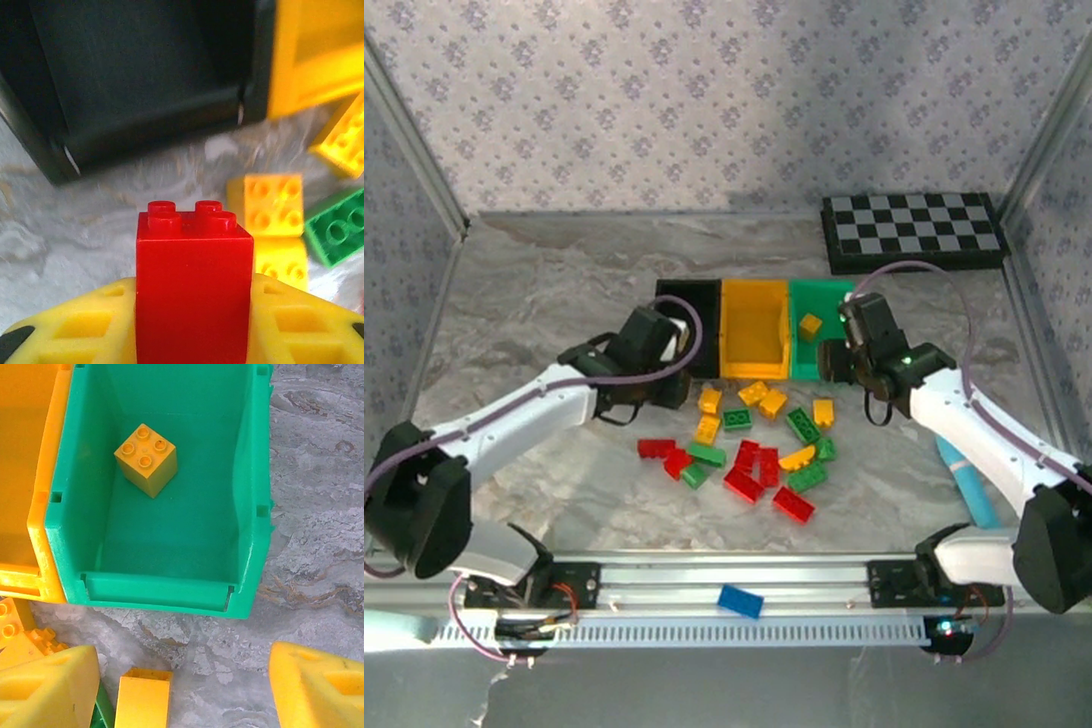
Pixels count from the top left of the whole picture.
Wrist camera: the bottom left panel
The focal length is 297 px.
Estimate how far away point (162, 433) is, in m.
0.254
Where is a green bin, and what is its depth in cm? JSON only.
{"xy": [157, 591], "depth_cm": 19.0}
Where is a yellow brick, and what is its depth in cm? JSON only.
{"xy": [143, 697], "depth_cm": 18.3}
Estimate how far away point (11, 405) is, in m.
0.261
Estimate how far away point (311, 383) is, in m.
0.261
